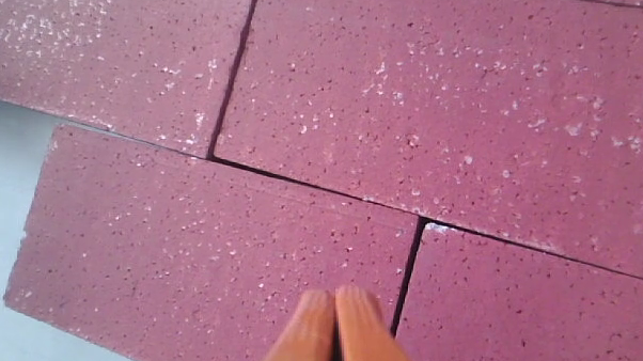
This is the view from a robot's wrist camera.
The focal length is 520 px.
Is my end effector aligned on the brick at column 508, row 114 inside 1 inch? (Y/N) N.
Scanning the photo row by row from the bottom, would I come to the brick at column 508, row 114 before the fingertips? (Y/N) N.
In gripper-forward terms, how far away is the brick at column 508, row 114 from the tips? 0.147 meters.
